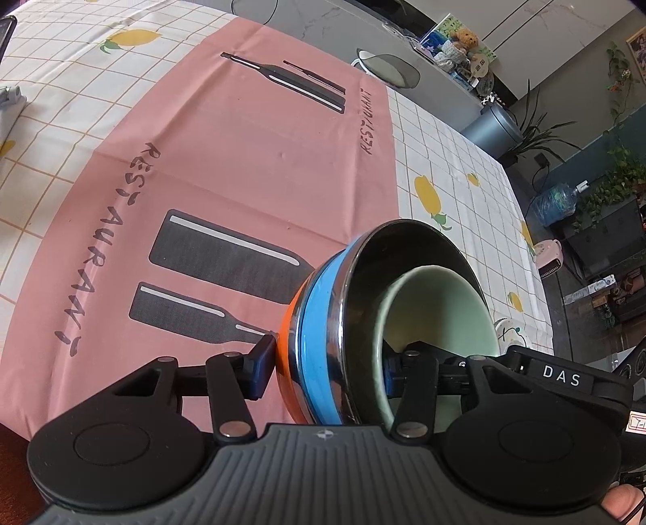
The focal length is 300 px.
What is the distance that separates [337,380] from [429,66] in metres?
1.565

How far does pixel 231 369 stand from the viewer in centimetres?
9.0

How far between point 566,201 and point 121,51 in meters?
2.614

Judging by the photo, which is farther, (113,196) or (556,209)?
(556,209)

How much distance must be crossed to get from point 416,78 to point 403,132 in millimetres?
871

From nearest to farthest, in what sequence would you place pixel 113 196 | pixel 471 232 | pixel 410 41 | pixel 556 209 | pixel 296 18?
pixel 113 196
pixel 471 232
pixel 296 18
pixel 410 41
pixel 556 209

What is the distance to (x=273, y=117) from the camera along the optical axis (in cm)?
28.1

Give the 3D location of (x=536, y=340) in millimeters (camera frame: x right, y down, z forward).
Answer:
(345, 113, 394)

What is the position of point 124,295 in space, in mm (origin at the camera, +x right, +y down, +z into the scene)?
(-121, 15, 155)

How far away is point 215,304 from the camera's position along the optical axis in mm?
184

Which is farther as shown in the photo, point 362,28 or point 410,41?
point 410,41

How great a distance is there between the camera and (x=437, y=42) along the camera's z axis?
1.188m

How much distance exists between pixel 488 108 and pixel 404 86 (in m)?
0.538

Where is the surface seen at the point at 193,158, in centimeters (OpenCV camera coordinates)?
(-10.5, -9.0, 21.6)

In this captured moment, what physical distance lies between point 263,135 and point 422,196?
0.676ft

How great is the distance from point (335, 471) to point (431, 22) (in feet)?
6.083

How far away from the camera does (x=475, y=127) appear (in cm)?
131.6

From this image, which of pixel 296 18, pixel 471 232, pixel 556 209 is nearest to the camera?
pixel 471 232

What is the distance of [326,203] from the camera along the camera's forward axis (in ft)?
0.876

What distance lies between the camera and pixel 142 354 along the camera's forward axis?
0.489 ft

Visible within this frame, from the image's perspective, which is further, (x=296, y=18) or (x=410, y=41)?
(x=410, y=41)

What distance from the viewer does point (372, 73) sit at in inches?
40.75

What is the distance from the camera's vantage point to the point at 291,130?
285mm
